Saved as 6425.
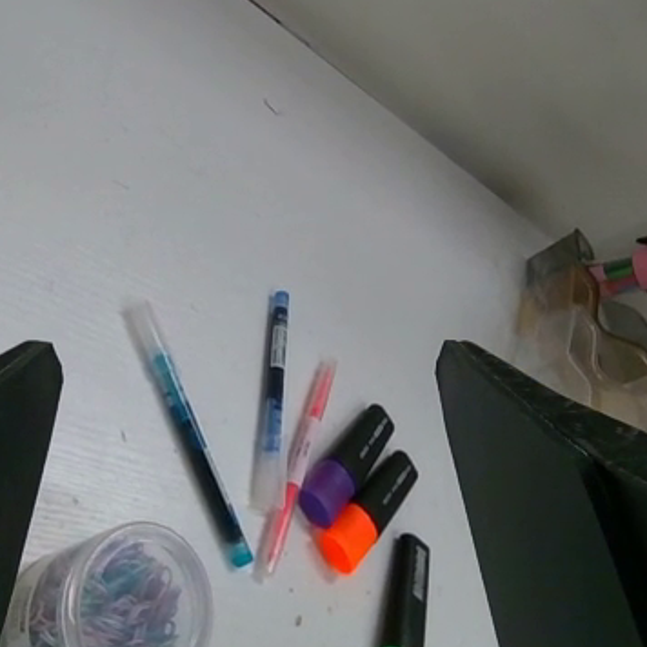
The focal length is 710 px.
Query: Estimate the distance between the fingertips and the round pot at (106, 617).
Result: 14.9 centimeters
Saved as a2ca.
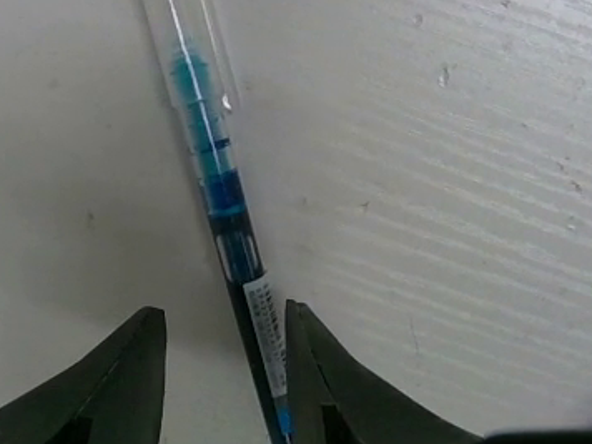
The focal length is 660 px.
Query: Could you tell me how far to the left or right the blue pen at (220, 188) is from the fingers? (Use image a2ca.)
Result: left 0.1 centimeters
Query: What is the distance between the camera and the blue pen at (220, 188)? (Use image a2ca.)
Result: 15.1 centimeters
